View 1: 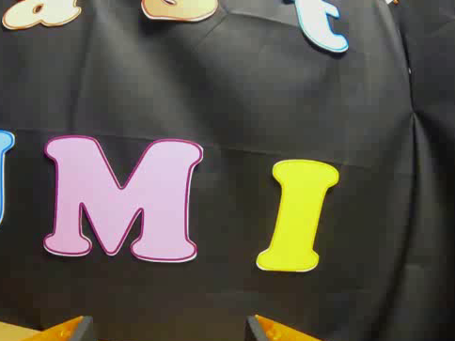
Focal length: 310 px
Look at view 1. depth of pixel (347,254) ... 71.8 cm
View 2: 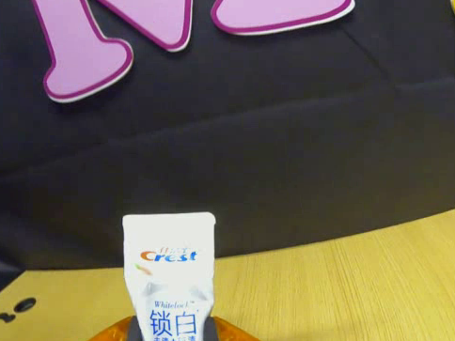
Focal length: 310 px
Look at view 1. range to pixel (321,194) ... 70.6 cm
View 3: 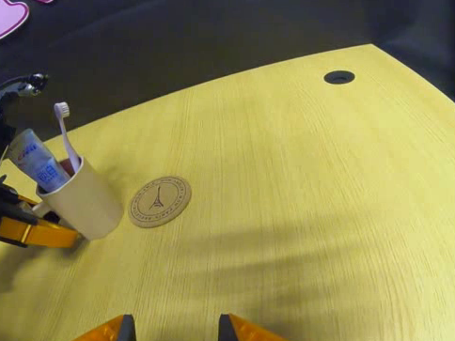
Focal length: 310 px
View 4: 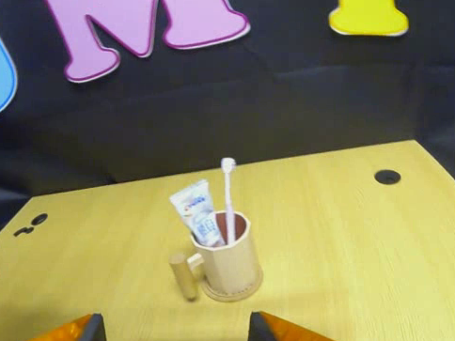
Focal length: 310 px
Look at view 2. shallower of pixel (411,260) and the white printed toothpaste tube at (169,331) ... The white printed toothpaste tube at (169,331)
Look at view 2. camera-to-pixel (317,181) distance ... 36.0 cm
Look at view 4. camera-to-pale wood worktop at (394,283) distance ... 33.2 cm
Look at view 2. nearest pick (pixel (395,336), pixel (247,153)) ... Pixel (395,336)
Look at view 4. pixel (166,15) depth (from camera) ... 45.2 cm
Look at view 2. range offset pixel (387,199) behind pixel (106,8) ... 10.6 cm
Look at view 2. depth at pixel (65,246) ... 45.3 cm
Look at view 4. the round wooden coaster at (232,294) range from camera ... 38.0 cm
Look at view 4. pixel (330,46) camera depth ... 49.4 cm
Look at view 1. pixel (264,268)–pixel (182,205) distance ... 26.3 cm
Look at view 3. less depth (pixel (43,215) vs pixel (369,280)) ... Pixel (369,280)
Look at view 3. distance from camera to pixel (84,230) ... 35.2 cm
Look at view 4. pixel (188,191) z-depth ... 34.7 cm
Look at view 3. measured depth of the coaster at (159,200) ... 37.8 cm
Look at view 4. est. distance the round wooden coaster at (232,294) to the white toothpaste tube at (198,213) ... 14.0 cm
